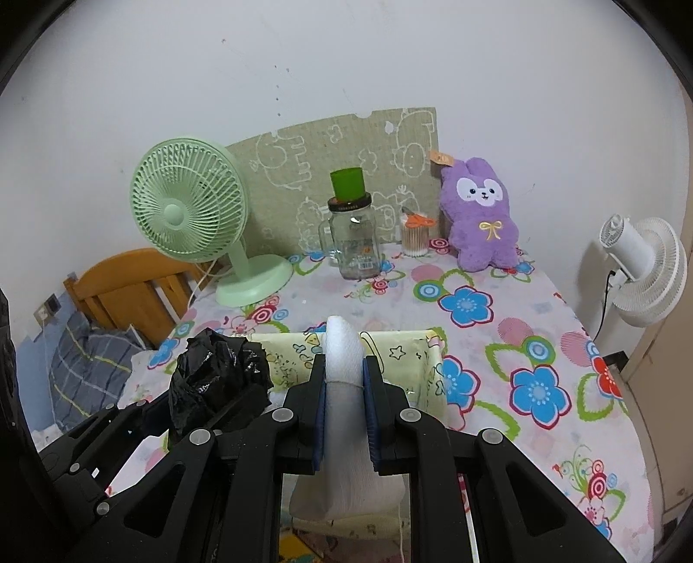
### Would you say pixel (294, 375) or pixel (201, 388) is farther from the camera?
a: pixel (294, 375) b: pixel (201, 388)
a

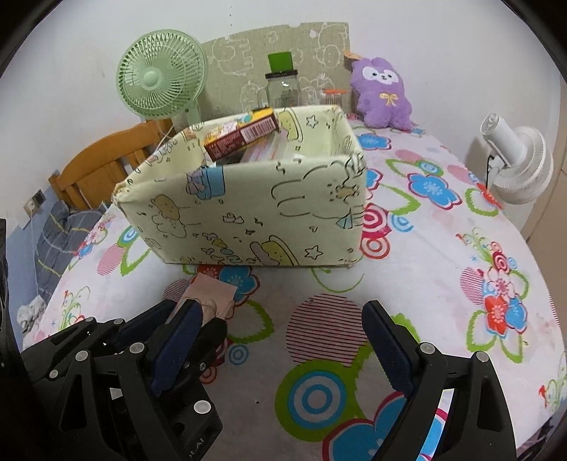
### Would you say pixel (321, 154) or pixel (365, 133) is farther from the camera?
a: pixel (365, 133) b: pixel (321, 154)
a

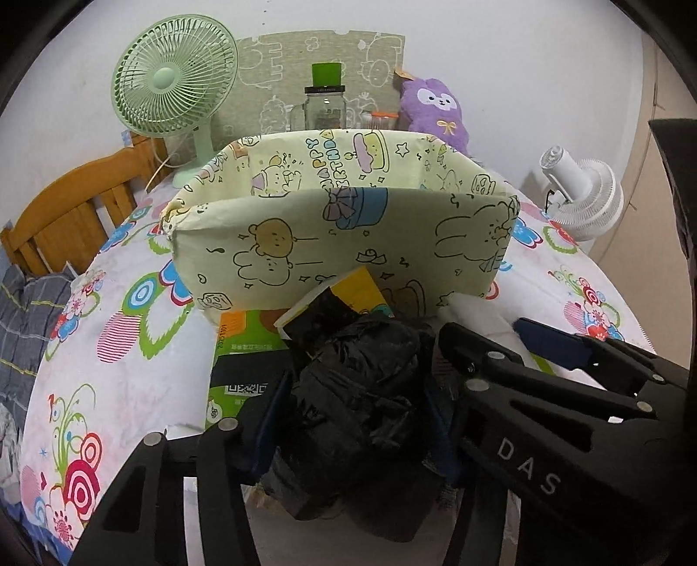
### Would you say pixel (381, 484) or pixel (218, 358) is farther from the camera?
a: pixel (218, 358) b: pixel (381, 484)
a

